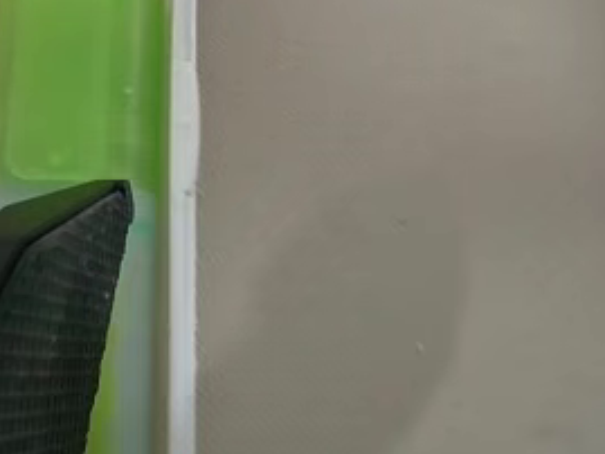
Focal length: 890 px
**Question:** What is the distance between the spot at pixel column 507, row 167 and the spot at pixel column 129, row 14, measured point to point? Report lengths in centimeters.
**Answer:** 6.7

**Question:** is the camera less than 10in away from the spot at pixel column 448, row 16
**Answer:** yep

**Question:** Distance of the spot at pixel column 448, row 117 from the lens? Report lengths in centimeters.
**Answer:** 15.0

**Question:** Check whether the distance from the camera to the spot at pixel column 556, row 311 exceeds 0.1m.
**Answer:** yep

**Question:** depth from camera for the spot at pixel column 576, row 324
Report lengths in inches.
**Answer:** 5.7

